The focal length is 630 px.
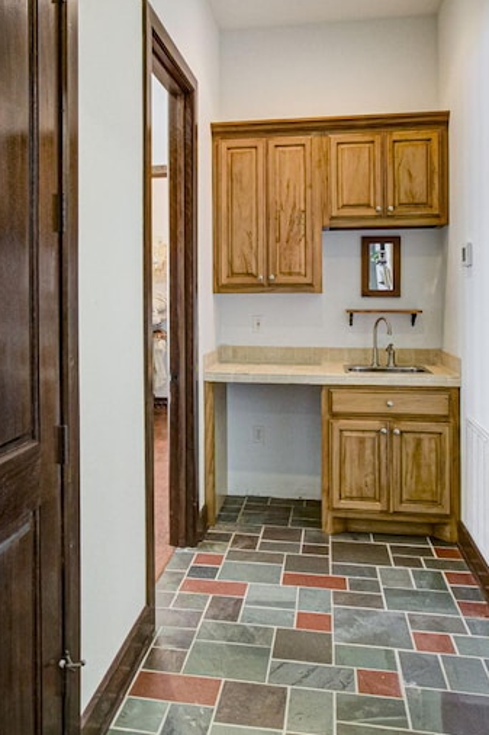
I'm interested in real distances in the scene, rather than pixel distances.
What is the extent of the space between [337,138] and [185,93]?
1.02 metres

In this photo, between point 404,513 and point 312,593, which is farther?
point 404,513

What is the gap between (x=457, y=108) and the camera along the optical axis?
3.32 m

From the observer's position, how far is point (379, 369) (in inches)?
155

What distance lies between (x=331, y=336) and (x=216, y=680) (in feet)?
7.69

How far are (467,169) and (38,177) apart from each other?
7.95 feet

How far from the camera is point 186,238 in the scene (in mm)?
3221

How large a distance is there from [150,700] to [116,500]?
0.64m

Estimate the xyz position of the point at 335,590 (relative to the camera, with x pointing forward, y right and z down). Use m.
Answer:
(2.95, 0.40, 0.96)

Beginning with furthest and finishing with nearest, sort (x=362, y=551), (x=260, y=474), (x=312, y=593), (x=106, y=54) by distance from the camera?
(x=260, y=474), (x=362, y=551), (x=312, y=593), (x=106, y=54)

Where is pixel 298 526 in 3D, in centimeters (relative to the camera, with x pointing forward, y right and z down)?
(377, 30, 89)

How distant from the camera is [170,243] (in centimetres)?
323

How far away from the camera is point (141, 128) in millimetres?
2237

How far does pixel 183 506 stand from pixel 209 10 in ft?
9.51

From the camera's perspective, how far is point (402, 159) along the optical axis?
12.0 feet

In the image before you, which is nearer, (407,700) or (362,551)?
(407,700)

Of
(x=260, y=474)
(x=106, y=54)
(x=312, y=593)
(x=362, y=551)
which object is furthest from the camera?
(x=260, y=474)

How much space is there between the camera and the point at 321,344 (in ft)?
13.6

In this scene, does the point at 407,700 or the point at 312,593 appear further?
the point at 312,593

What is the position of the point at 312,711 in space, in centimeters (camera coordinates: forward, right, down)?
(212, 21, 105)

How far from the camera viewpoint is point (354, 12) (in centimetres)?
374

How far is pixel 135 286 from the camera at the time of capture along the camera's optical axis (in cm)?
227

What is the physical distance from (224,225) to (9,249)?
260 centimetres
